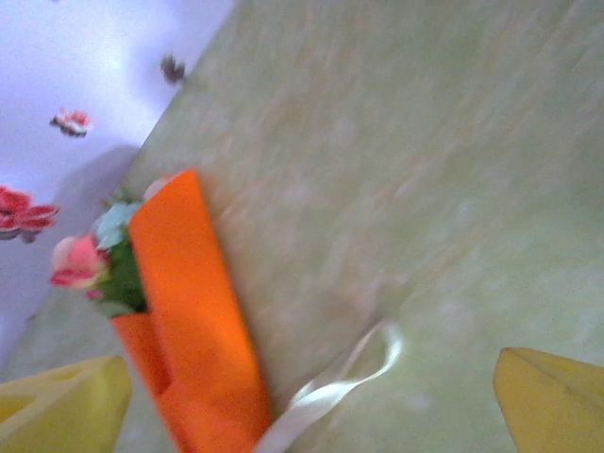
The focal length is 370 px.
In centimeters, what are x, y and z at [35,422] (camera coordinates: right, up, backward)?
(-4.7, -3.4, -6.3)

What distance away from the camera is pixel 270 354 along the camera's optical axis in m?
0.35

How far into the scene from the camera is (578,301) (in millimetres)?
238

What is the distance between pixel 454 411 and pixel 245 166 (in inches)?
12.28

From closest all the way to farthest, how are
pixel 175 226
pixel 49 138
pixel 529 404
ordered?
1. pixel 529 404
2. pixel 175 226
3. pixel 49 138

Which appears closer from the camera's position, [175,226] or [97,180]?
[175,226]

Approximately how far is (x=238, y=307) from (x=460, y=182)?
246mm

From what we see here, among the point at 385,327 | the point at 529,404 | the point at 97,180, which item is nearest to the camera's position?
the point at 529,404

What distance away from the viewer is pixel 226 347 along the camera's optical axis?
32.9 cm

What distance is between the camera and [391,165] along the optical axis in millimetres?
327

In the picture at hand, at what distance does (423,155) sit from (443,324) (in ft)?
0.46

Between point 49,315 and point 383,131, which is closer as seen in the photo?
point 383,131

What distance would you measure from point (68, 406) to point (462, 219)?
0.908ft

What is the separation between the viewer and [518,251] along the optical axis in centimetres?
26.1

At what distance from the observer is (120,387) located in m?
0.09

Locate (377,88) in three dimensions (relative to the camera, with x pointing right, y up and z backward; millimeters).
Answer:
(70, 133, -351)

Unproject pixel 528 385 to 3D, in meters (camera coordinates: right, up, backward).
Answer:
(0.048, -0.034, -0.078)

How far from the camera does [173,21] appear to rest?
46.3 cm

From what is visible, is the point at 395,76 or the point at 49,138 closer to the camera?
the point at 395,76

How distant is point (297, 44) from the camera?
418 millimetres

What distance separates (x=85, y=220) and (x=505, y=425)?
0.59 m

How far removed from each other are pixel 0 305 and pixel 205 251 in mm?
437

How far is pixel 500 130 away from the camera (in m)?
0.28
